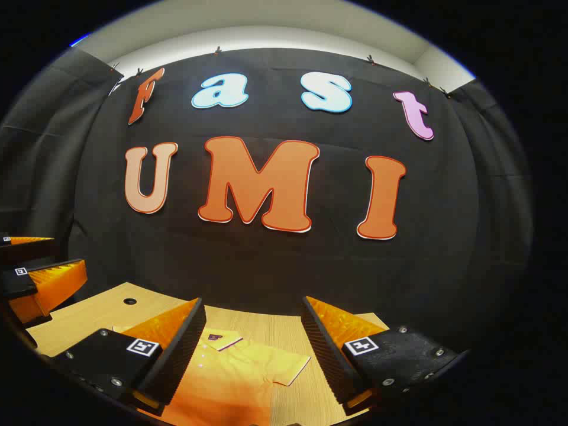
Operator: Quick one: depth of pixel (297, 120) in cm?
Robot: 52.8
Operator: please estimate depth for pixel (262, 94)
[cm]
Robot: 52.4
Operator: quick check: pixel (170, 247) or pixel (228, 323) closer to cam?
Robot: pixel (228, 323)
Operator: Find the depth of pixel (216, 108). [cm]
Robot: 52.6
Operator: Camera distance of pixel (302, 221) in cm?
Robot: 55.0
